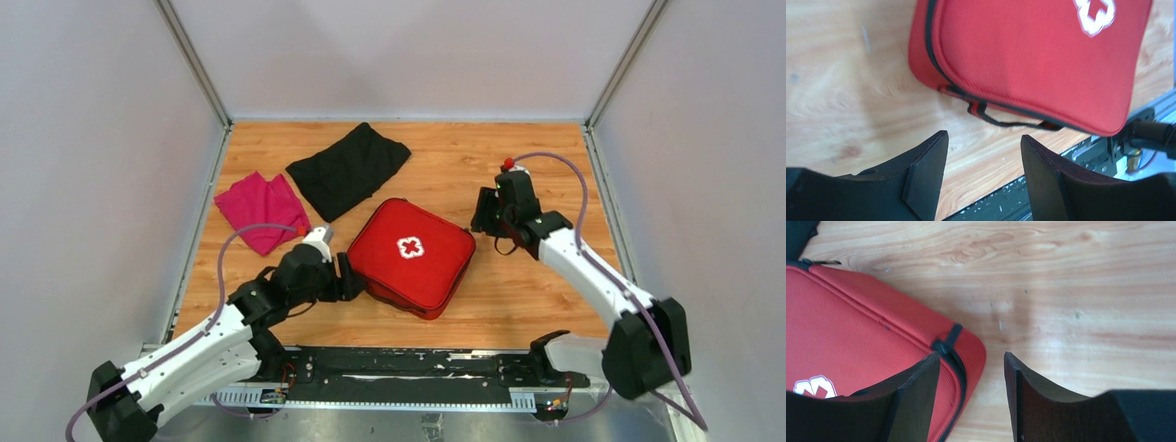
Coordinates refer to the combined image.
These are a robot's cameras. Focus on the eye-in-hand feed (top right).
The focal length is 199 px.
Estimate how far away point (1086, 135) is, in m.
0.367
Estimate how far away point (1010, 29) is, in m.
0.135
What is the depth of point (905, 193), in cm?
7.1
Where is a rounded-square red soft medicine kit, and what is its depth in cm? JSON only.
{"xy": [1025, 59], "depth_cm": 14.3}
